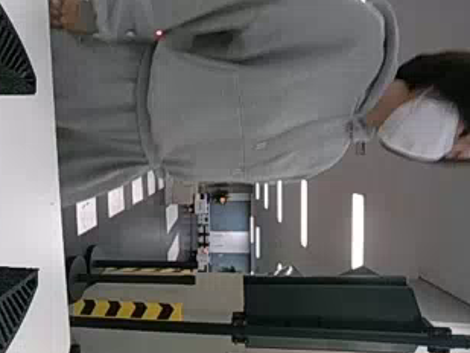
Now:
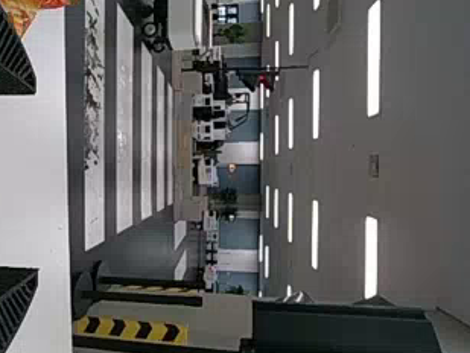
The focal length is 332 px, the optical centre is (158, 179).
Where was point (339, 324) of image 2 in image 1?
[327, 294]
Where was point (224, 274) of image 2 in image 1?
[216, 256]
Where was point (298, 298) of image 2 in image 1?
[288, 272]
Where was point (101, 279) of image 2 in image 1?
[95, 262]
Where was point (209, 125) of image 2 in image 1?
hidden
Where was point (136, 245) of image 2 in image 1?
[128, 229]
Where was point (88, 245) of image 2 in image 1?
[81, 230]
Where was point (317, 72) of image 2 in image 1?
hidden
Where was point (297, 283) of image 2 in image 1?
[287, 260]
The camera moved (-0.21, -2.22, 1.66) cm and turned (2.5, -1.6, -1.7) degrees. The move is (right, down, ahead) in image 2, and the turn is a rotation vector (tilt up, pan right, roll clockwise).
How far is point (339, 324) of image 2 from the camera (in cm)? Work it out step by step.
In image 1: (327, 294)
Lens distortion: small
Without the rotation = (327, 294) rotated by (-2.5, 1.6, 1.7) degrees = (338, 318)
Disparity in y = 318 - 324 = -6 px, too small to triangulate
Estimated depth ≈ 141.6 cm
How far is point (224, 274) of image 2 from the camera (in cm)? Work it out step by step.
In image 1: (216, 256)
Lens distortion: small
Without the rotation = (216, 256) rotated by (-2.5, 1.6, 1.7) degrees = (224, 274)
Disparity in x = 224 - 224 = 0 px, too small to triangulate
Estimated depth ≈ 1290.9 cm
